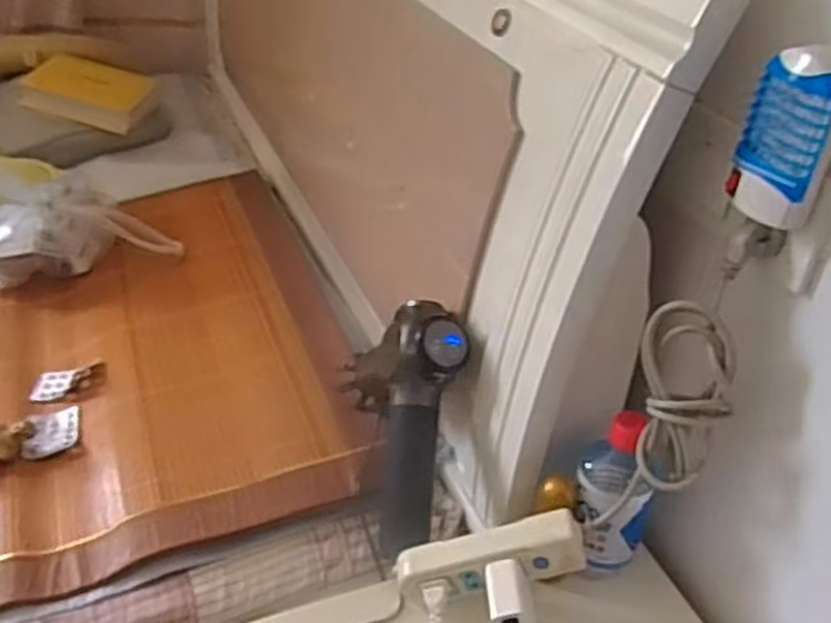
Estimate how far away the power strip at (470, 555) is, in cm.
74.1
